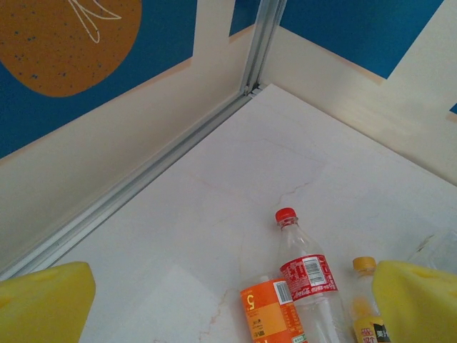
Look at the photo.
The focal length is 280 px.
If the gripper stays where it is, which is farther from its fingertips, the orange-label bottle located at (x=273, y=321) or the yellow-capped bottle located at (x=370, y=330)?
The yellow-capped bottle.
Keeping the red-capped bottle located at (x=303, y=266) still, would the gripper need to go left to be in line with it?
No.
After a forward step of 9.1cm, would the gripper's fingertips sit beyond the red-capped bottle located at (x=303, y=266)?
No.
